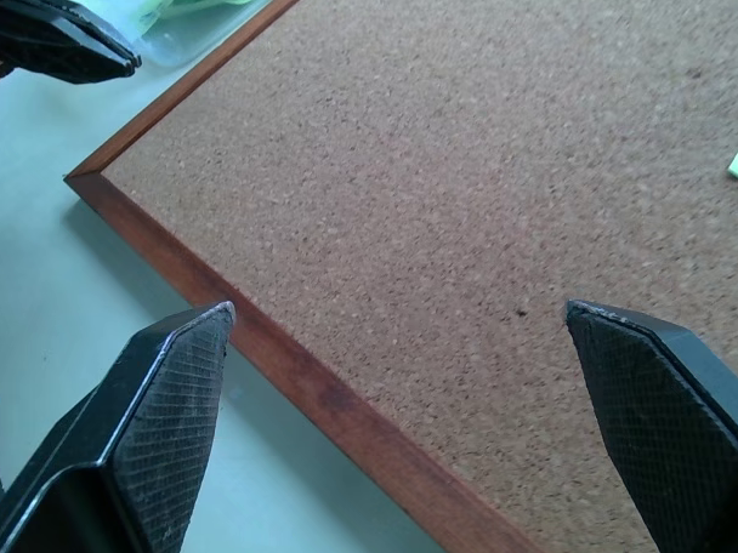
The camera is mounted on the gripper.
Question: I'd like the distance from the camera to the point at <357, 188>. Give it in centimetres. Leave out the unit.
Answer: 21.2

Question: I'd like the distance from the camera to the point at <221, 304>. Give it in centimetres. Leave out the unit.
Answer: 9.8

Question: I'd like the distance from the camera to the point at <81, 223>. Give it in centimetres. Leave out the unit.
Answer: 24.7

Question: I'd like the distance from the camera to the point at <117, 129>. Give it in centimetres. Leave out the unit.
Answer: 28.8

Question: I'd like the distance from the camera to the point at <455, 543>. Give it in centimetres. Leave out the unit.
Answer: 12.4

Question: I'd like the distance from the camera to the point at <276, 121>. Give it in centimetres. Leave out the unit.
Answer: 25.0

